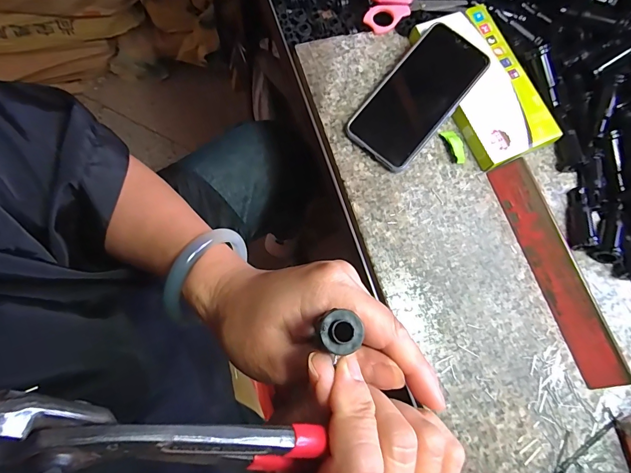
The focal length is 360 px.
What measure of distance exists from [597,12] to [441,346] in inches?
15.95

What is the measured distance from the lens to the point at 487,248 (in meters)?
0.368

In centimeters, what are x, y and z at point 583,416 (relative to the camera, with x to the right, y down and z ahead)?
(25.3, 17.0, 34.0)

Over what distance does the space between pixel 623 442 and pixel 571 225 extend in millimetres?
210

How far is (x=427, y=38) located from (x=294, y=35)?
5.87 inches

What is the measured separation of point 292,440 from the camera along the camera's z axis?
0.420 ft

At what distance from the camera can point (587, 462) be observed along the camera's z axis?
12.95 inches

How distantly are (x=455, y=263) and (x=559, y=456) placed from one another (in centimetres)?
19.5

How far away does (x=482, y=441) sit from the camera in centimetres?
32.3

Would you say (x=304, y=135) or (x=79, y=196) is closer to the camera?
(x=79, y=196)

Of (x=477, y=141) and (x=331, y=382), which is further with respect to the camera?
(x=477, y=141)

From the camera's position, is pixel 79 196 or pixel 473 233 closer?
pixel 79 196

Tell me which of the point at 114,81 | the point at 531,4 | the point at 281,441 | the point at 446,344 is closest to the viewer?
the point at 281,441

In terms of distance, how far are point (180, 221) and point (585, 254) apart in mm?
400

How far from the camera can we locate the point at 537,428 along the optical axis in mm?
331

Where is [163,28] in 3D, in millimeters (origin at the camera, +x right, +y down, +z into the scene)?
(-464, -637, 1102)

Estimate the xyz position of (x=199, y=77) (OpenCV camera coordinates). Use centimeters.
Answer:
(-38.8, -53.5, 120.7)

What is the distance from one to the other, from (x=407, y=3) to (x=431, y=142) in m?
0.168

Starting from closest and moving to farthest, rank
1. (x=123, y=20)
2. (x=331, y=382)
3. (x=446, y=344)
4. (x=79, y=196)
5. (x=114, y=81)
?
(x=331, y=382), (x=79, y=196), (x=446, y=344), (x=123, y=20), (x=114, y=81)

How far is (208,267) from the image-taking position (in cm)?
21.4

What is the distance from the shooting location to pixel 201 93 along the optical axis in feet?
4.015

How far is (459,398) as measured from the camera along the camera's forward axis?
1.080 ft

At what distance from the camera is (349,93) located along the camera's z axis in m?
0.390
